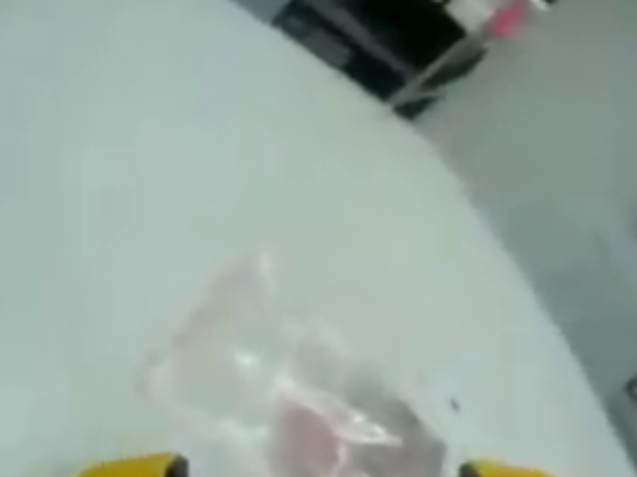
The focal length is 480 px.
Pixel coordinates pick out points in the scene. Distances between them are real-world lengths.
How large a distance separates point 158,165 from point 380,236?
0.20m

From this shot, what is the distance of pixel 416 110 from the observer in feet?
8.74

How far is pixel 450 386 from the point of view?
0.985 ft

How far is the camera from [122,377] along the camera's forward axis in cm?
13.0

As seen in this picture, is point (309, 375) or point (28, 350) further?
point (309, 375)

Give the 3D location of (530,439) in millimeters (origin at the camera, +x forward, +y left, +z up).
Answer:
(352, -178, -168)

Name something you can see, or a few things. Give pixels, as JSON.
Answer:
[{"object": "clear resealable bag", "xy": [300, 425]}]

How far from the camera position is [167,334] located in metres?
0.16

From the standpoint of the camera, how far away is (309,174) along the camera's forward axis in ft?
1.14

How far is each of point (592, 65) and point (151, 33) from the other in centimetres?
255.7

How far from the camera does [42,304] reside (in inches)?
4.86

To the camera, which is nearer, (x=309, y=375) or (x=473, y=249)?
(x=309, y=375)

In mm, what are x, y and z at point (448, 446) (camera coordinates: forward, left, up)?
(247, -74, -117)

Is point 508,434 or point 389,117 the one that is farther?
point 389,117

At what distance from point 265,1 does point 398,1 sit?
1376mm

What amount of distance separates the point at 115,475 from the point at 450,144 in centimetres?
268.0

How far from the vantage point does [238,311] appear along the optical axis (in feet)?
0.63

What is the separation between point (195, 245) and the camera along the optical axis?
0.646 ft
